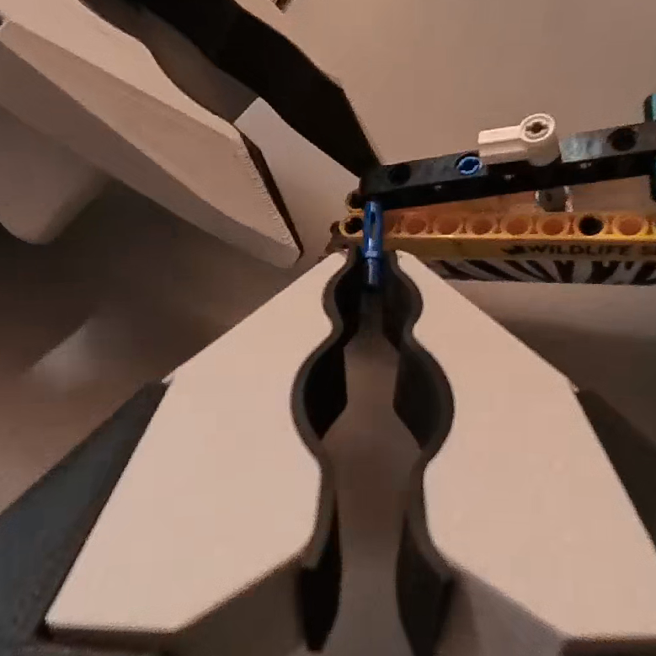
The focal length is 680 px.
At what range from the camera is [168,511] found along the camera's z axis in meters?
0.078

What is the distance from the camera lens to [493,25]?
0.245m

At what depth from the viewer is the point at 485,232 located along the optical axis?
149 mm

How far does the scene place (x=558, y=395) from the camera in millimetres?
91

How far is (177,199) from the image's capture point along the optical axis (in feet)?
0.428

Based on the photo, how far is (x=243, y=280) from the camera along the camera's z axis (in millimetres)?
207

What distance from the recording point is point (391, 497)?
17.5cm

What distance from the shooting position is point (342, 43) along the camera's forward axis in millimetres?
246
